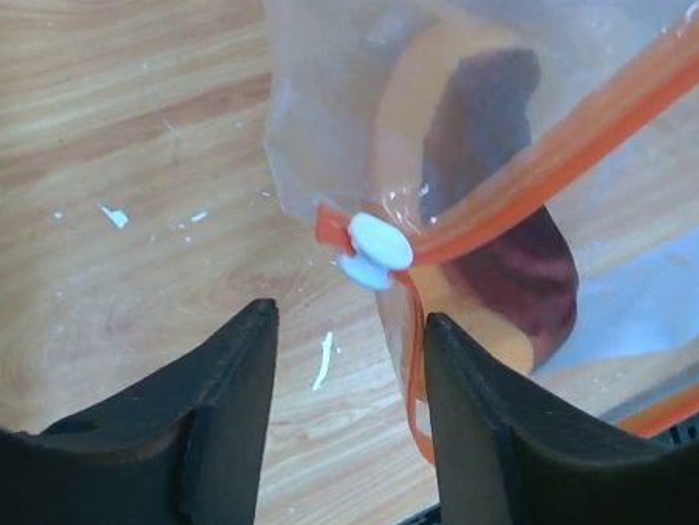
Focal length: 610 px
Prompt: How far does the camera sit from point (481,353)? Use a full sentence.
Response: The image puts point (481,353) at a depth of 4.4 inches.

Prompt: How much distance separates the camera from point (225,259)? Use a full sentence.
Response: From the viewpoint of this photo, point (225,259) is 12.9 inches away.

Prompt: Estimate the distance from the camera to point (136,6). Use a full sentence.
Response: In camera coordinates, point (136,6) has a depth of 12.2 inches.

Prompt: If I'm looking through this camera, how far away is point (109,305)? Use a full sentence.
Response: The image puts point (109,305) at a depth of 12.4 inches.

